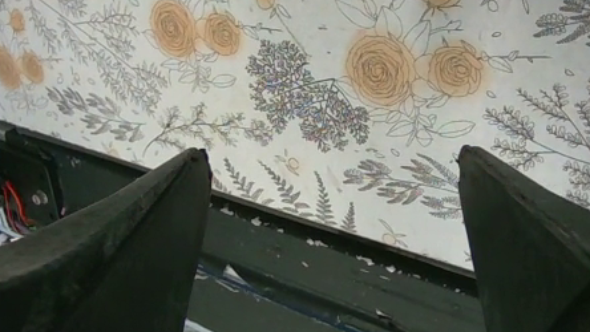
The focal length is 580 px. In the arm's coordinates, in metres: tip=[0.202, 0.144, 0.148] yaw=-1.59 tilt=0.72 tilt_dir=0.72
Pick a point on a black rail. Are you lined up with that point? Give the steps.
Black rail: at (339, 252)
Going straight down, the gripper lands at: (494, 27)
Gap right in the image ≈ -0.083 m
Gap up in the image ≈ -0.156 m
Image right, in the arm's axes = (cos(yaw), sin(yaw)) = (cos(-1.59), sin(-1.59)) = (-0.019, -1.000)
Image up, in the arm's axes = (-sin(yaw), cos(yaw)) = (1.000, -0.019)
Move = gap right × image right + gap up × image up = -0.083 × (-0.019, -1.000) + (-0.156) × (1.000, -0.019) = (-0.154, 0.086) m
Goal = tip + move = (0.202, 0.144) + (-0.154, 0.086) = (0.048, 0.230) m
Length of the move = √((-0.154)² + 0.086²) = 0.176 m
Lined up (within 0.02 m)? 0.176 ≥ 0.02, so no
